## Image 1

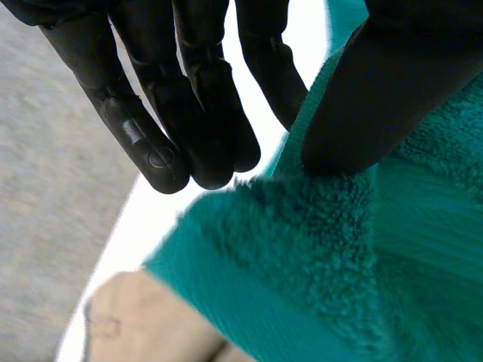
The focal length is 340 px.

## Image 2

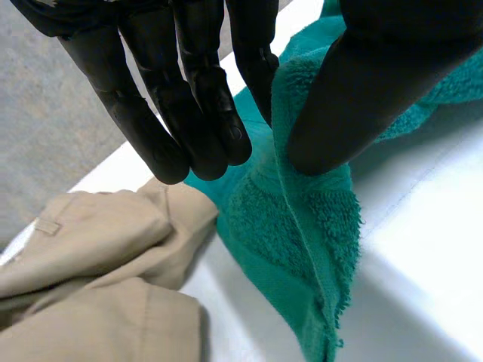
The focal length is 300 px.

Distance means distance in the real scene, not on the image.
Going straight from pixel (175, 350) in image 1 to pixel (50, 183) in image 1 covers 457 mm.
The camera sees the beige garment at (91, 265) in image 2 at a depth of 215 mm.
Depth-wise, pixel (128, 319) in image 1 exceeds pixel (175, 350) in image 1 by 143 mm.
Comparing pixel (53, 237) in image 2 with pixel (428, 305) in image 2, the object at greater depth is pixel (53, 237) in image 2.
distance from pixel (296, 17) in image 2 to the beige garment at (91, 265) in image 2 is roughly 577 mm
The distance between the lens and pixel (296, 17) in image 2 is 582 mm.
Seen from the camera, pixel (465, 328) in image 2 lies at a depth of 138 mm.
